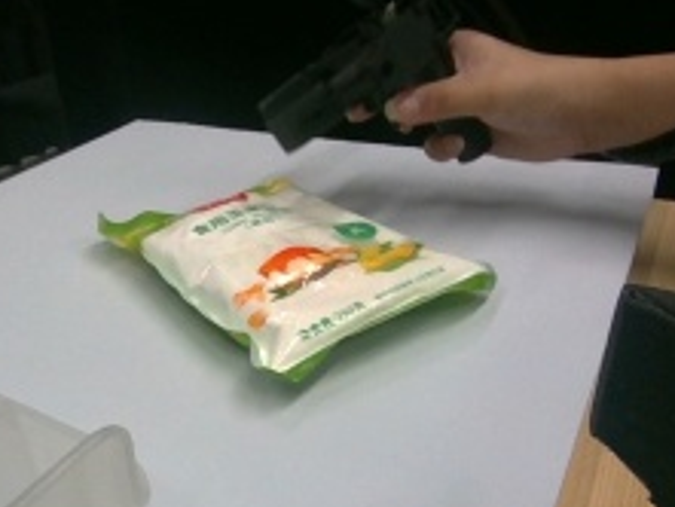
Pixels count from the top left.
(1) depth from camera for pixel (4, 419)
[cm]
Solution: 20.9
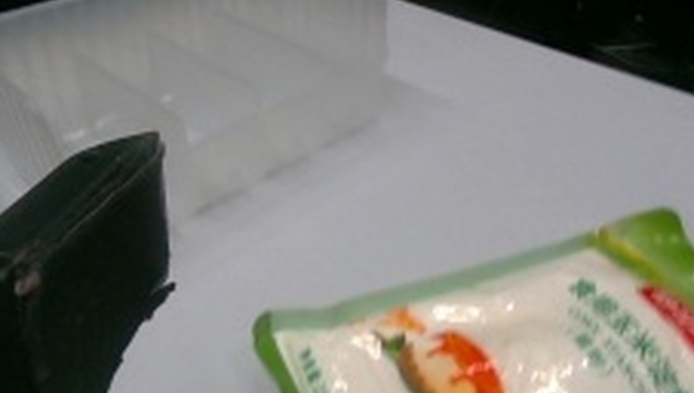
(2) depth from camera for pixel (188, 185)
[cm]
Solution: 36.2
